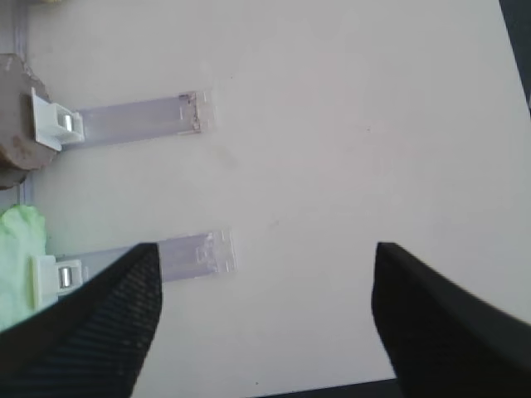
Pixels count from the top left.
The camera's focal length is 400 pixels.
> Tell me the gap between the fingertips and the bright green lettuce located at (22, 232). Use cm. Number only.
23.0
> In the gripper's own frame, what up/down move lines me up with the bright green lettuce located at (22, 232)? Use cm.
6.5 down
